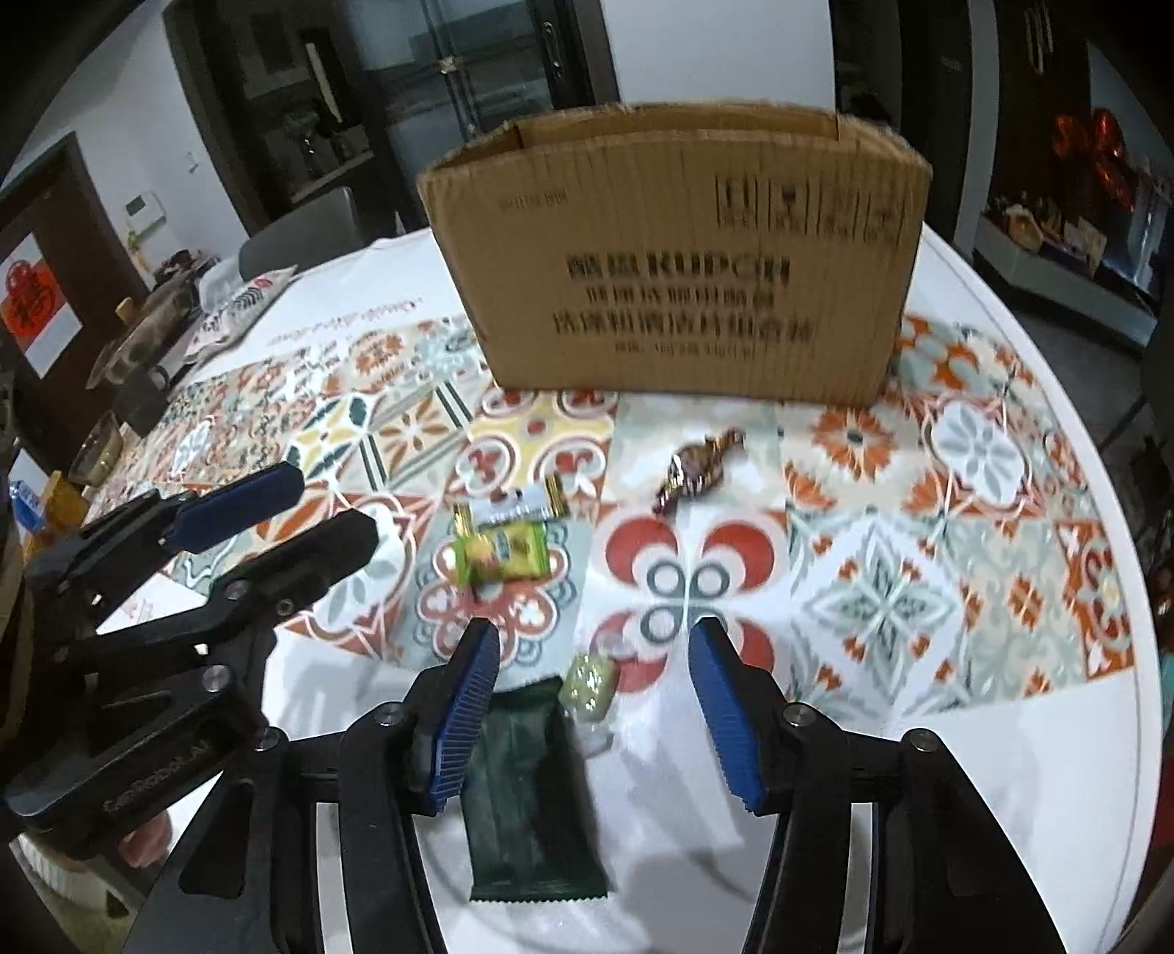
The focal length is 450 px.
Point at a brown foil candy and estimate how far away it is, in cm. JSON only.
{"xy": [695, 468], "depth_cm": 20.6}
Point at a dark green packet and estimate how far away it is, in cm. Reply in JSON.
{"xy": [523, 800], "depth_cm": 14.0}
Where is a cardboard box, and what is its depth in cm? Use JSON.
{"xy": [706, 246], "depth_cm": 16.9}
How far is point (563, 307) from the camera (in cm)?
21.5
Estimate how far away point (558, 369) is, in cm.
25.7
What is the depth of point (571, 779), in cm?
14.9
